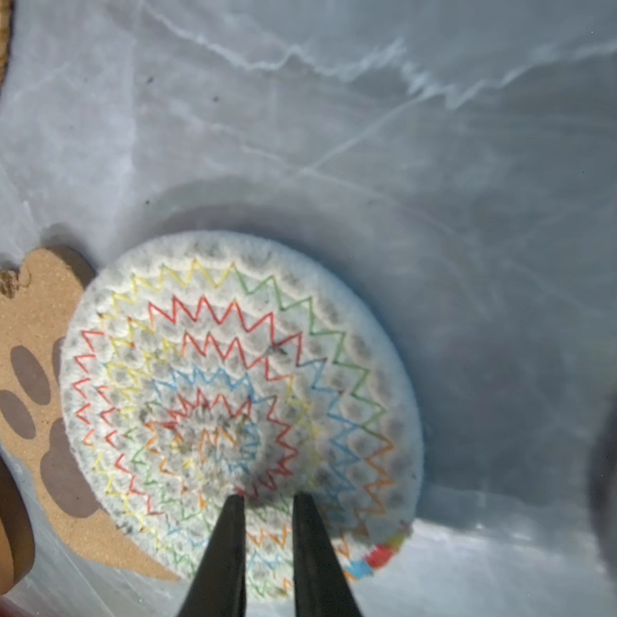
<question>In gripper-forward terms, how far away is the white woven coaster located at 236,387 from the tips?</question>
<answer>0.9cm.</answer>
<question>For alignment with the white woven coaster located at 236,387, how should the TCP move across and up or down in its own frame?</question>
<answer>0.9cm to the left, then 3.2cm up.</answer>
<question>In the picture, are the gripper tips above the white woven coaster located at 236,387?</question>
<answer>No.</answer>
